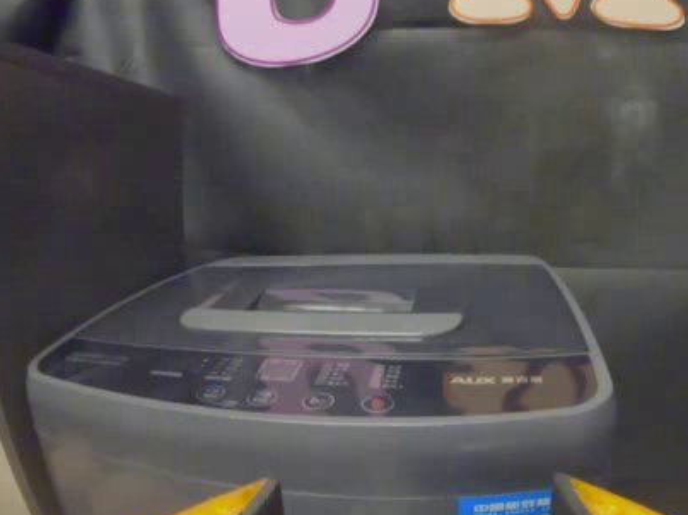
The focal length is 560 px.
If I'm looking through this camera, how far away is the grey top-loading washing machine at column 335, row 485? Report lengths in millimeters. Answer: Maybe 227 millimeters.
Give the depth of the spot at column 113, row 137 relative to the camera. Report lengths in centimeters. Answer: About 44.1 centimeters from the camera.
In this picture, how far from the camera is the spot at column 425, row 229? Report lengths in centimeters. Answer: I'd say 78.6 centimeters.
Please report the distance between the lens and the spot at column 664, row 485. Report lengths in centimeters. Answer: Roughly 78.5 centimeters.
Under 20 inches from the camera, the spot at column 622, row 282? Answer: No.
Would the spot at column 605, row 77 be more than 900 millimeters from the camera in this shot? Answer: No.
